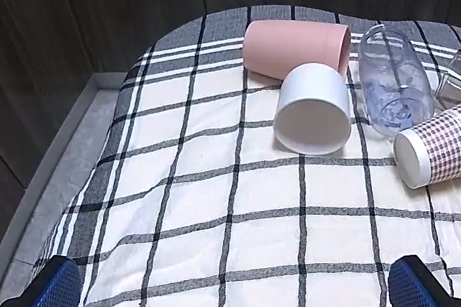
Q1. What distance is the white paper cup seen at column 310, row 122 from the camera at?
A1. Maybe 0.32 metres.

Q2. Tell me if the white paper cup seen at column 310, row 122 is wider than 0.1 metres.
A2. No.

